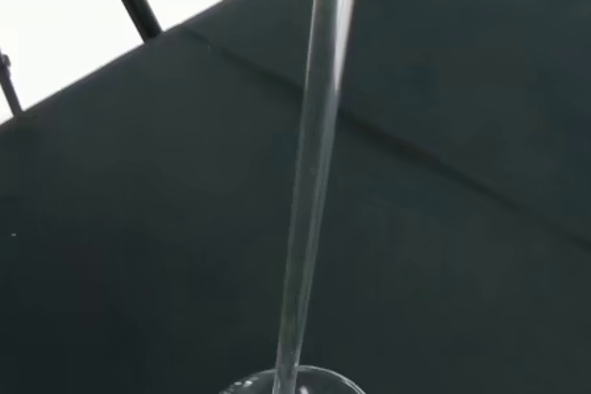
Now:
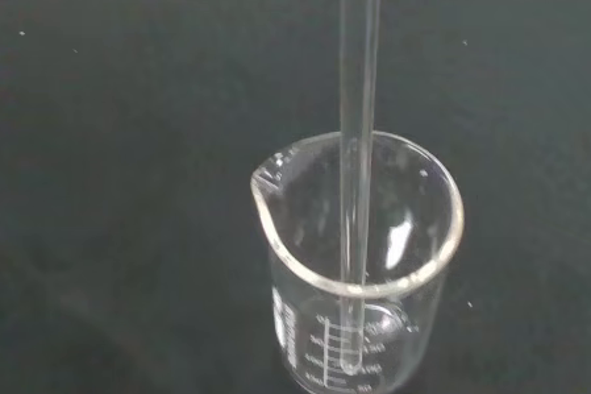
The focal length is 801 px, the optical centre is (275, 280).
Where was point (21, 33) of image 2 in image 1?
[13, 235]
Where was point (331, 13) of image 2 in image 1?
[282, 228]
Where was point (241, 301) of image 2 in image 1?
out of view
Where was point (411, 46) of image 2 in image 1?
[349, 261]
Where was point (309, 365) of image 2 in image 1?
out of view
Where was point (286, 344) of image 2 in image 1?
out of view
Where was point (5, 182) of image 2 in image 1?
out of view
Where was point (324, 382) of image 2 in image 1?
out of view
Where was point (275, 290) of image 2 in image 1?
out of view
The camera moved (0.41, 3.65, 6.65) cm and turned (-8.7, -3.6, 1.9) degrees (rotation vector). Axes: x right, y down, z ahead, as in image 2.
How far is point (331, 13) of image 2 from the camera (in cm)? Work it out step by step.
Match in image 1: (282, 228)
Lens distortion: small
Corrected for the turn = (282, 228) rotated by (8.7, 3.6, -1.9) degrees = (329, 102)
Shift in y = 102 - 13 = 89 px
Pixels from centre = 102 - 280 = -178 px
Depth = (focal length * move down - pixels from centre * move ahead) / shift = (801 * 3.65 - (-178) * 6.65) / 89 = (2923.65 - (-1183.7)) / 89 = 4107.35 / 89 = 46.2 cm
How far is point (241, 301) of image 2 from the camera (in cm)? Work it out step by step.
Match in image 1: out of view, so can't triangulate
Estimated depth ≈ 36.6 cm
